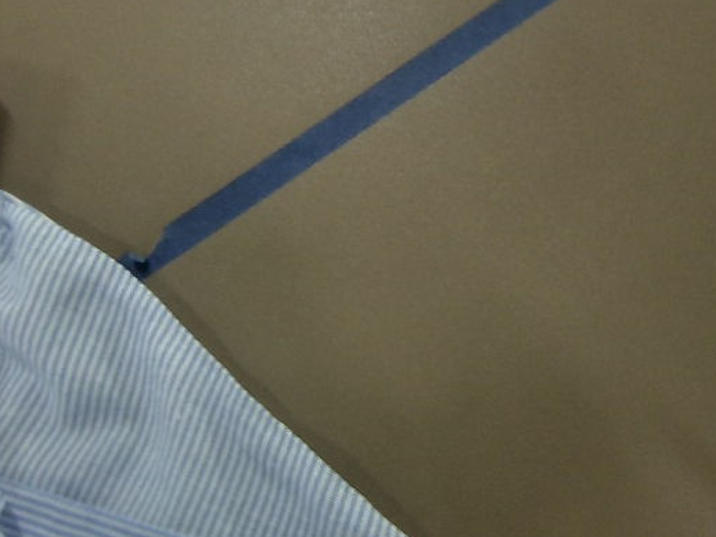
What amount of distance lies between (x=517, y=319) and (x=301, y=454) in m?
0.066

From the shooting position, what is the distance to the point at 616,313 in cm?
16.4

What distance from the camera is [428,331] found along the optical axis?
170 millimetres

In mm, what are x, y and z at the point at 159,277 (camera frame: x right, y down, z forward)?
(-55, 3, 182)

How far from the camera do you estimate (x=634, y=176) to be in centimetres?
17.1

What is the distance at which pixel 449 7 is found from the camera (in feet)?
0.616

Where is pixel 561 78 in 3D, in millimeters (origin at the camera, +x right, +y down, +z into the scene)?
(57, -54, 178)

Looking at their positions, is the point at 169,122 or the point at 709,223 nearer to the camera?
the point at 709,223

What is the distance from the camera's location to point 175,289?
18.0 centimetres

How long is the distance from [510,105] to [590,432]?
0.298 ft

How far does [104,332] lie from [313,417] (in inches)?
2.41

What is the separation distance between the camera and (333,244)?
0.178 m

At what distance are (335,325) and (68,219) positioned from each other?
0.086 m

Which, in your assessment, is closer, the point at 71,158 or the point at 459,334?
the point at 459,334

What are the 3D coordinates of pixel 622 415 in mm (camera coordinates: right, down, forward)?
(67, 37, 160)

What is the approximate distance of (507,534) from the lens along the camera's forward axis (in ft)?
0.518

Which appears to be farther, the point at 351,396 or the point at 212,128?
the point at 212,128

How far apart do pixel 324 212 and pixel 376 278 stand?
24 mm

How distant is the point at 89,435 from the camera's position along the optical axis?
0.175 metres

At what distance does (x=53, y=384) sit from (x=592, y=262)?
147mm

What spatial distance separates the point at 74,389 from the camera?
6.79 inches
